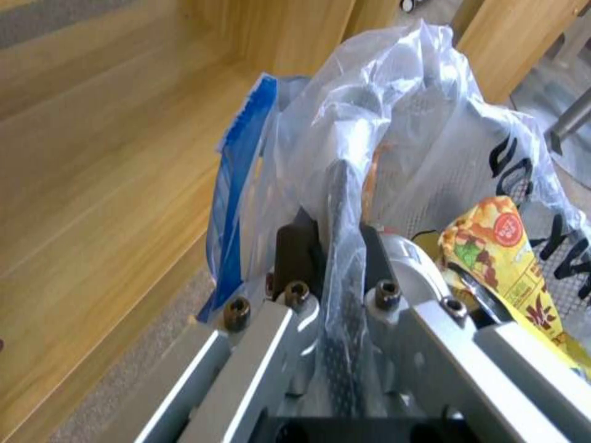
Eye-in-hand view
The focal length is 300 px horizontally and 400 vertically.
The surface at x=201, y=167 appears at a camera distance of 19.9 inches.
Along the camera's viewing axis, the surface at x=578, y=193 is 41.6 inches out.
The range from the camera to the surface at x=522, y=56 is 40.4 inches.
